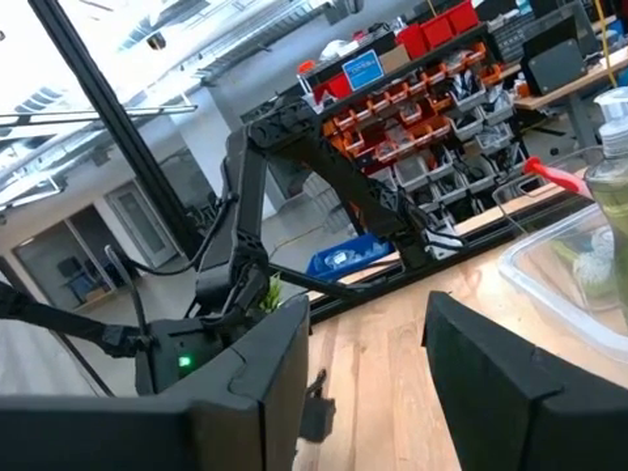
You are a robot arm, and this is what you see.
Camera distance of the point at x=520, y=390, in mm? 61 mm
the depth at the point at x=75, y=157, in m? 5.098 m
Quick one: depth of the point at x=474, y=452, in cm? 7.6 cm
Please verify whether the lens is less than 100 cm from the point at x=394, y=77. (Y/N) N
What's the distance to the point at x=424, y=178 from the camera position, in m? 2.266 m
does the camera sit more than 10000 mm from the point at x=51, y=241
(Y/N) N
